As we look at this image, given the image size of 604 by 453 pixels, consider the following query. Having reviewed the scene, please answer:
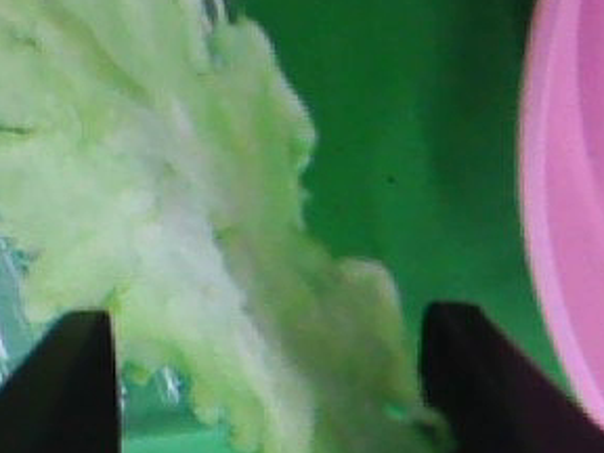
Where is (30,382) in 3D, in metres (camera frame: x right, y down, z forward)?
(-0.026, 0.015, 0.099)

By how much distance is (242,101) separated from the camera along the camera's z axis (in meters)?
0.096

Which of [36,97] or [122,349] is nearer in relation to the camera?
[36,97]

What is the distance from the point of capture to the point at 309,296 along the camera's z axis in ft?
0.312

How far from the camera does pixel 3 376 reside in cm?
20.5

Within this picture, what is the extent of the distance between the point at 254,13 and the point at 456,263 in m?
0.057

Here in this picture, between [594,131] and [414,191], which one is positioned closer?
[594,131]

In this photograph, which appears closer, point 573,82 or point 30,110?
point 573,82

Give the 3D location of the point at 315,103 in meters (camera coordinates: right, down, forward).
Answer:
(0.002, -0.020, 0.170)

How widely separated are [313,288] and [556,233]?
0.063 metres

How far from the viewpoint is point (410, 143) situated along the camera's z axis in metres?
0.172

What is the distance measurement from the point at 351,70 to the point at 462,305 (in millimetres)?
57

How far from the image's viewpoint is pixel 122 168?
0.509 ft

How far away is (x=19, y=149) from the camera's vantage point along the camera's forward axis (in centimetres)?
17.0

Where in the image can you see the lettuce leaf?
[158, 221]

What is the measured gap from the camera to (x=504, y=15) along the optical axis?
159 mm

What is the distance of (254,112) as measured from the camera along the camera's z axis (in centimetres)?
9.6
